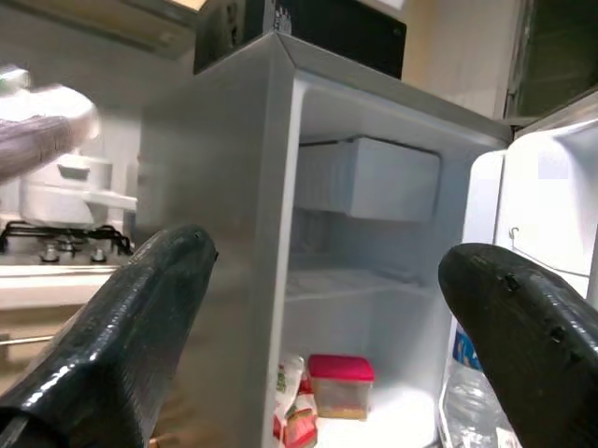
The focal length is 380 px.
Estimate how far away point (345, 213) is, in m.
0.523
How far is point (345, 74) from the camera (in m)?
0.342
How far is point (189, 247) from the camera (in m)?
0.086
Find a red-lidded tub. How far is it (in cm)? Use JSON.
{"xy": [341, 382], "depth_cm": 52.6}
